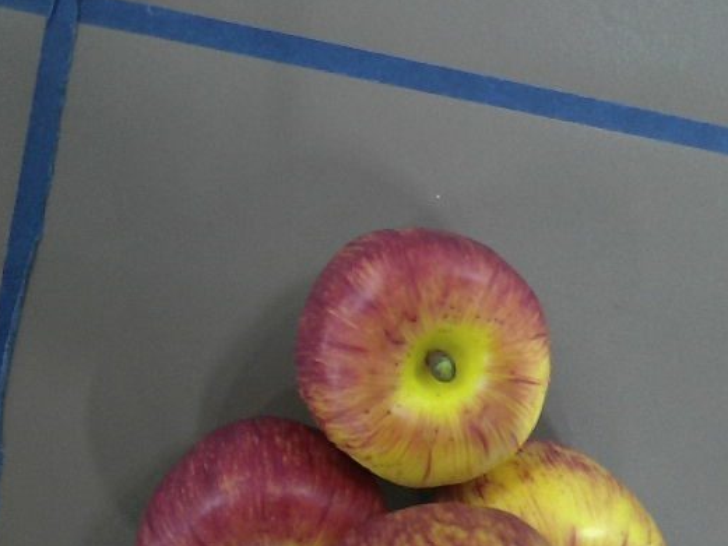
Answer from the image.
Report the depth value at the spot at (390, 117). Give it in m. Depth: 0.216m.
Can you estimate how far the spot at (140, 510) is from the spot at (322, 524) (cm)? The distance is about 7.1cm.
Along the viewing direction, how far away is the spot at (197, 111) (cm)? Approximately 21.3cm.
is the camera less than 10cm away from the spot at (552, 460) No.
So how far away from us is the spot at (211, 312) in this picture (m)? Somewhere near 0.215m.
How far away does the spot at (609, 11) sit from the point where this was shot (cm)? It's about 21.8cm away.
